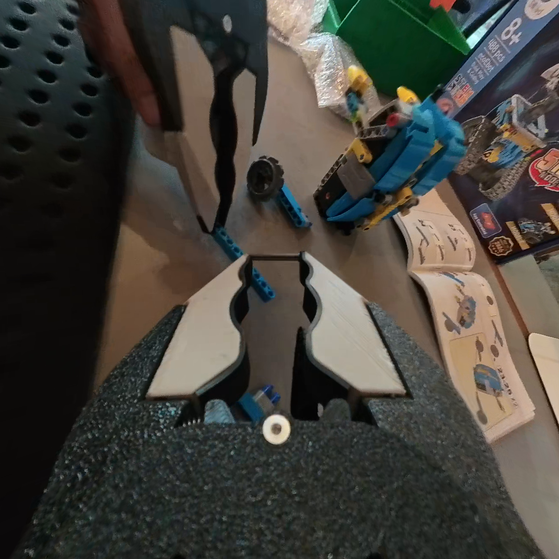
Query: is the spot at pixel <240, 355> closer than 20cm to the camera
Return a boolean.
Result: true
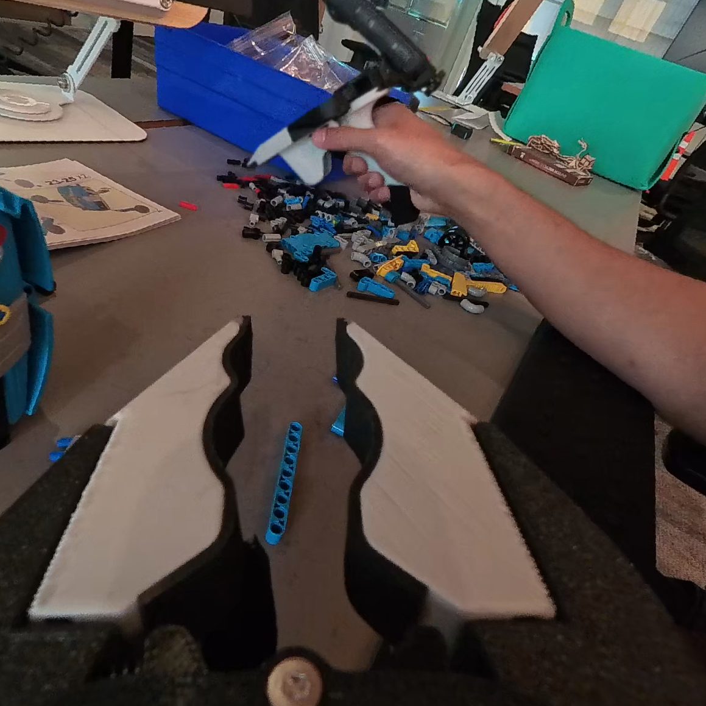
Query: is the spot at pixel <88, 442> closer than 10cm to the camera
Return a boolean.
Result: true
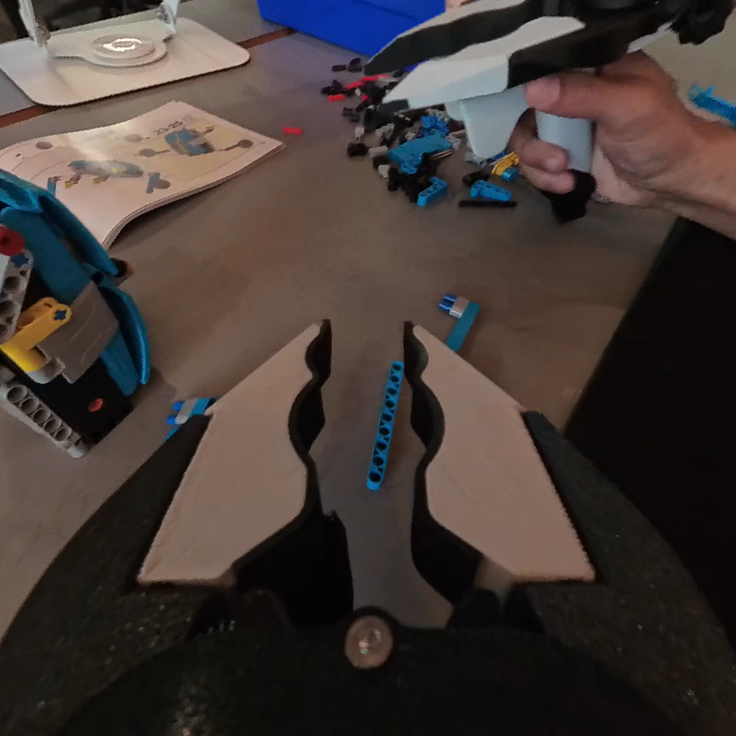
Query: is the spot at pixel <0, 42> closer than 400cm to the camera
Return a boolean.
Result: true
